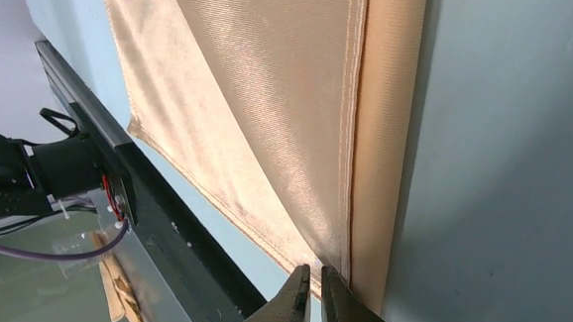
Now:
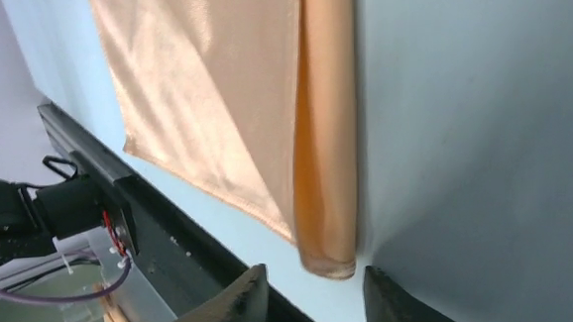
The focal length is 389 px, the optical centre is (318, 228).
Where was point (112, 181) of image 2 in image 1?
[113, 146]
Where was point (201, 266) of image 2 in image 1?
[202, 262]
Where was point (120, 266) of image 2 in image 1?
[117, 226]
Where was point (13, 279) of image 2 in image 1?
[5, 224]
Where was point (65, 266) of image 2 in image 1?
[62, 210]
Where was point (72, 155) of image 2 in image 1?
[72, 106]
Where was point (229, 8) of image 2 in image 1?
[259, 39]
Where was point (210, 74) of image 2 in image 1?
[230, 96]
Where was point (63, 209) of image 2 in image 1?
[61, 170]
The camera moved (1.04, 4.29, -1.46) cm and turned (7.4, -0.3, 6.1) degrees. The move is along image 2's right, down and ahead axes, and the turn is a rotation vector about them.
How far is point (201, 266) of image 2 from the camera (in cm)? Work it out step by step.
In image 1: (202, 262)
Lens distortion: small
With the camera's turn undone = (202, 262) rotated by (-7.4, 0.3, -6.1) degrees = (209, 326)
Parallax in y = 326 - 266 = 60 px
Pixels from centre = 326 - 228 = 98 px
Depth = (focal length × move down - pixels from centre × move ahead) / parallax = (389 × 4.29 - 98 × (-1.46)) / 60 = (1668.81 - (-143.08)) / 60 = 1811.89 / 60 = 30.2 cm
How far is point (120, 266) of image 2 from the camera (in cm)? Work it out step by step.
In image 1: (117, 226)
Lens distortion: small
With the camera's turn undone = (117, 226) rotated by (-7.4, 0.3, -6.1) degrees = (121, 298)
Parallax in y = 298 - 266 = 32 px
Pixels from centre = 298 - 228 = 70 px
Depth = (focal length × move down - pixels from centre × move ahead) / parallax = (389 × 4.29 - 70 × (-1.46)) / 32 = (1668.81 - (-102.2)) / 32 = 1771.01 / 32 = 55.3 cm
